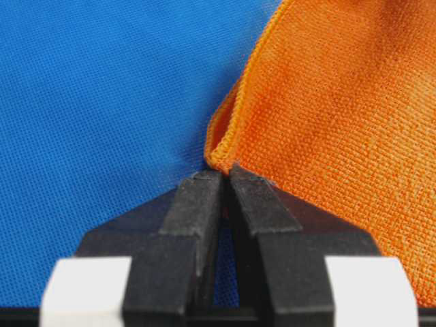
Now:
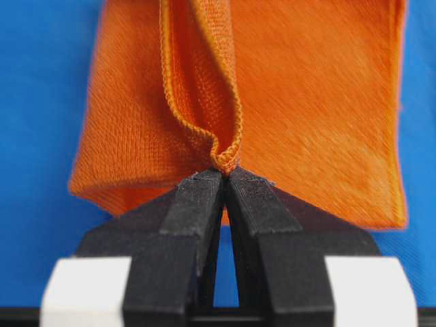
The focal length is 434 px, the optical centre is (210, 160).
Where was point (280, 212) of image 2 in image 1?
on the gripper
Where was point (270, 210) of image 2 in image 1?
on the gripper
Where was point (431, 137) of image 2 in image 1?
out of view
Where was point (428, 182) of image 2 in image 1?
out of view
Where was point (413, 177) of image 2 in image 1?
out of view
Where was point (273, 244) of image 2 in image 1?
on the gripper
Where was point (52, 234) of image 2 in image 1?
out of view
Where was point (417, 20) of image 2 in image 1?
out of view
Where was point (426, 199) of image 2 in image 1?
out of view
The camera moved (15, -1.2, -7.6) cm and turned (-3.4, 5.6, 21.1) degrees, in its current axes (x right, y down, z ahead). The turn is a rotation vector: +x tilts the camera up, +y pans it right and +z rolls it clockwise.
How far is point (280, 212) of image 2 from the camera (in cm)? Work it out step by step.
In image 1: it moves with the camera, so can't triangulate
Depth by eye ~ 9.0 cm
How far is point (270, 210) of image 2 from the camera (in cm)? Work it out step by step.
In image 1: it moves with the camera, so can't triangulate
Depth by eye ~ 9.1 cm
